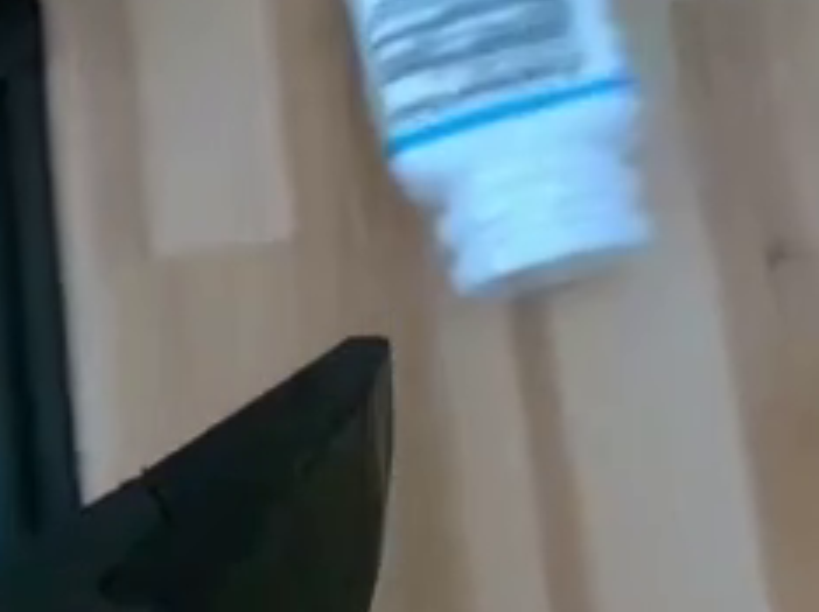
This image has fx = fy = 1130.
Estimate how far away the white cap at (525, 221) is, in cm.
21.4
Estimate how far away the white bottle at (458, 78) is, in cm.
20.7
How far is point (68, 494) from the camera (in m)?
0.242
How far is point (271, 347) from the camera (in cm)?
24.3
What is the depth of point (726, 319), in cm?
23.3
